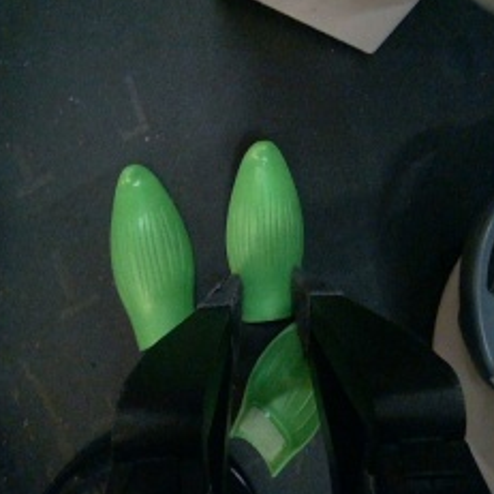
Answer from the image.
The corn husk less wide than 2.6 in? Yes
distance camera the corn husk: 5.2 in
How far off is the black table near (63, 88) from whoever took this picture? 5.4 in
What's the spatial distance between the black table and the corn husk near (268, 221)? 3.7 in
